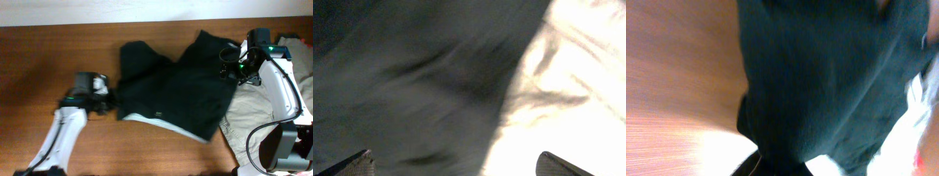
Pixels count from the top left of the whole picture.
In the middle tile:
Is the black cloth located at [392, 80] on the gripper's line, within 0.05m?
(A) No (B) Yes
A
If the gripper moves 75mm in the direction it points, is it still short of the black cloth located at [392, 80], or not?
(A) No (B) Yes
B
